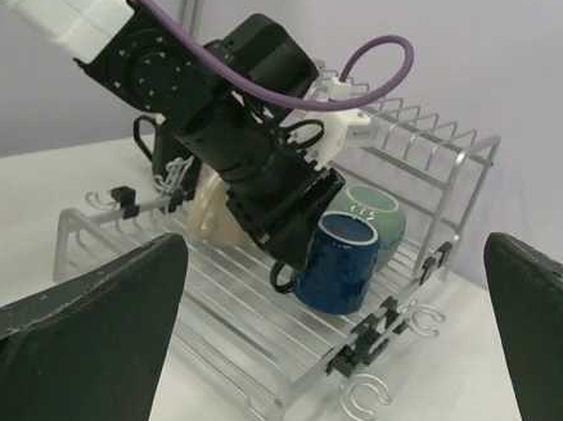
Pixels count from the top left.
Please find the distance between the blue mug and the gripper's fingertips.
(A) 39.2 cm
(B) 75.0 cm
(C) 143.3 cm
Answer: A
